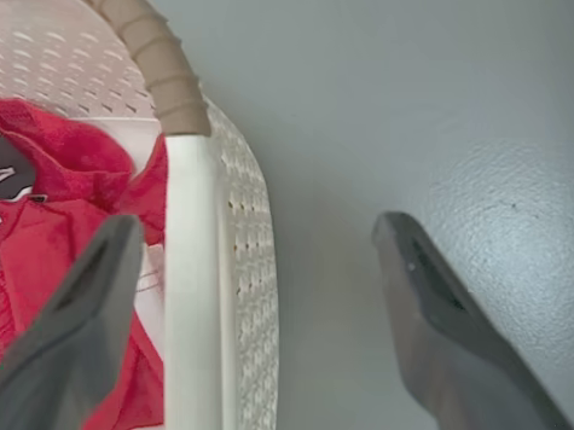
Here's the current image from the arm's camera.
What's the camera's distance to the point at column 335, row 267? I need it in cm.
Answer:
Roughly 26.2 cm.
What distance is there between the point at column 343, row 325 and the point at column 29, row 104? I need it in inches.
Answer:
Around 6.7 in, point to point.
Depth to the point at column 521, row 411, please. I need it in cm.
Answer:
Looks like 7.4 cm.
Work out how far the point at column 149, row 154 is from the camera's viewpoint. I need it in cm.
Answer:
About 27.0 cm from the camera.
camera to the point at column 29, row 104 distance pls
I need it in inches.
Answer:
About 10.1 in.
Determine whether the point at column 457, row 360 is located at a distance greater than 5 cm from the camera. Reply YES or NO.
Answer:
YES
